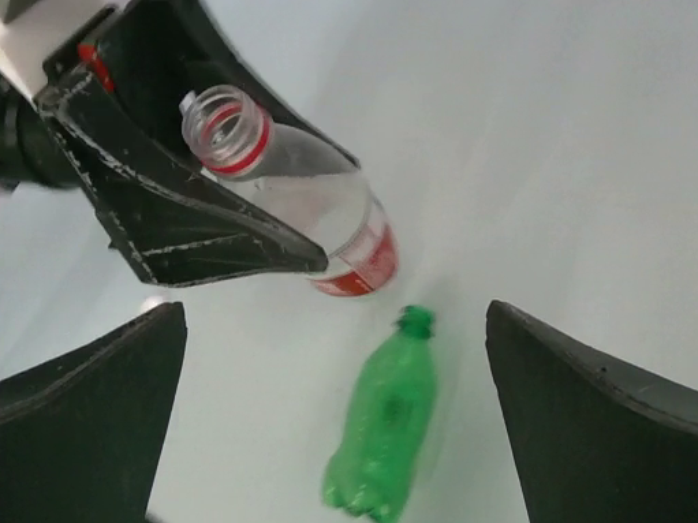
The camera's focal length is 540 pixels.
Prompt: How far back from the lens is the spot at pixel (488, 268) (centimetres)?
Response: 45.1 cm.

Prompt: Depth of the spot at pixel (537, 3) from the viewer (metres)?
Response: 0.554 m.

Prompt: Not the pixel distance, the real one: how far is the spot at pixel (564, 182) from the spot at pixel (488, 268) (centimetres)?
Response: 10.1 cm.

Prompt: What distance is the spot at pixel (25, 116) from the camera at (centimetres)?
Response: 22.4 cm.

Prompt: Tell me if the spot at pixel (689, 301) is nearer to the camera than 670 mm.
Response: Yes.

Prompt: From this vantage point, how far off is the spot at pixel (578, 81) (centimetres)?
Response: 49.8 cm.

